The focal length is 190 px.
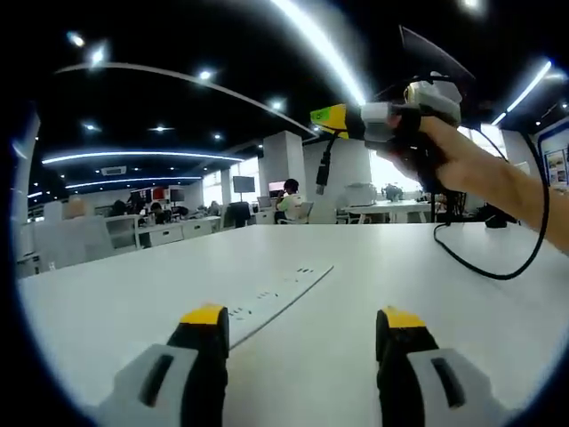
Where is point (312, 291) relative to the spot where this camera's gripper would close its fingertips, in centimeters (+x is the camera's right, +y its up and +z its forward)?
(2.1, -3.8, 9.3)

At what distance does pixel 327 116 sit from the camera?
20.1 centimetres

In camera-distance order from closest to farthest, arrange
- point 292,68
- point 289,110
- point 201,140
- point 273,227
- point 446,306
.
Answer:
point 446,306 < point 273,227 < point 292,68 < point 289,110 < point 201,140

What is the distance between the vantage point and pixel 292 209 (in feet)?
10.06

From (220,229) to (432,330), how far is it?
91.83 inches

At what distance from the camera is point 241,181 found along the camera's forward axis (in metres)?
3.71

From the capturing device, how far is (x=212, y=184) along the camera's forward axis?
18.254 feet

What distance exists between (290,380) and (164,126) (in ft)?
14.50

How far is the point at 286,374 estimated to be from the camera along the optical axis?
93mm

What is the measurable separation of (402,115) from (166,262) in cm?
51.2

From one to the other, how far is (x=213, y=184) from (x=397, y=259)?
20.115 feet

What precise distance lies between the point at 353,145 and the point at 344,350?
16.557ft

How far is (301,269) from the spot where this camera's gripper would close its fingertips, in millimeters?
177

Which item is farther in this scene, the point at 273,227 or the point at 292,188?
the point at 292,188

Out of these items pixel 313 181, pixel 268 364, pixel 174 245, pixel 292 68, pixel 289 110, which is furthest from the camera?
pixel 313 181

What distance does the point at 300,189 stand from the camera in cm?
431.6

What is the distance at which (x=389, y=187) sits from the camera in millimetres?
2776

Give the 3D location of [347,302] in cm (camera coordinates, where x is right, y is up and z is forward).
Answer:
(5.3, -8.9, 18.1)

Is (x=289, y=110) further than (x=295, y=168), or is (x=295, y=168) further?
(x=295, y=168)

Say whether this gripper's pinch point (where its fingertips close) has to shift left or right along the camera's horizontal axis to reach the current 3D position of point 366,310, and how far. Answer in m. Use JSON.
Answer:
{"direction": "right", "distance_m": 0.070}

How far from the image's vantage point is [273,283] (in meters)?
0.25

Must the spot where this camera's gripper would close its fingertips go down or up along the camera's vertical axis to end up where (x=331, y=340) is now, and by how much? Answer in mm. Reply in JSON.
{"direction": "down", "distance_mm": 46}

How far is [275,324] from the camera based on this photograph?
0.509ft

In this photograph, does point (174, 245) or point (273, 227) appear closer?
point (174, 245)

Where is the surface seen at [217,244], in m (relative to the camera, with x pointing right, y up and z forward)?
(-0.253, -0.078, 0.549)

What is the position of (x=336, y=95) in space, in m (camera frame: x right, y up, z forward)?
(0.714, 2.274, 2.862)

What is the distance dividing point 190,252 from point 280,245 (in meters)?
0.25
